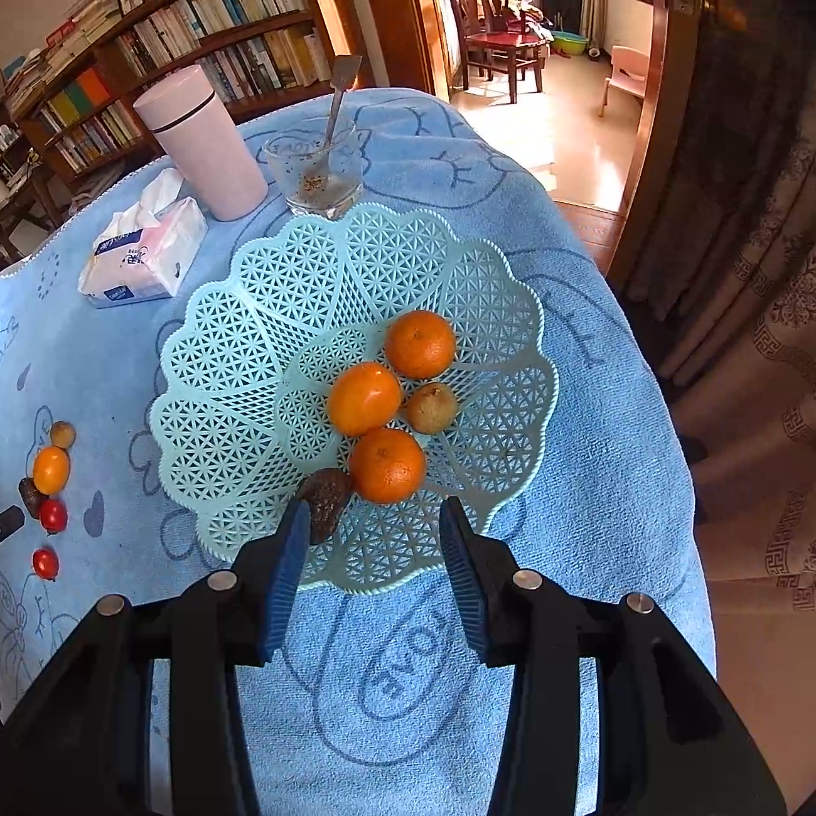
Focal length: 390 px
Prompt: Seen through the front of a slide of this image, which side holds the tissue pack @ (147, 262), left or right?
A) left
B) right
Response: A

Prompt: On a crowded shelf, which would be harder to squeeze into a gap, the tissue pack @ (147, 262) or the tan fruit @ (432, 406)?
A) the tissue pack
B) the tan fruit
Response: A

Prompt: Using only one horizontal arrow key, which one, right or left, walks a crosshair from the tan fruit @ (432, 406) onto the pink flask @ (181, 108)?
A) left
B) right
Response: A

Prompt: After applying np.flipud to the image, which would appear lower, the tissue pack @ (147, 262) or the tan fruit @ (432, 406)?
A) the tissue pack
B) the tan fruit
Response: A

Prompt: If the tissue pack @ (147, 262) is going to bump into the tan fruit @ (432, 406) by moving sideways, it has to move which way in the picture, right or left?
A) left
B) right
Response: B

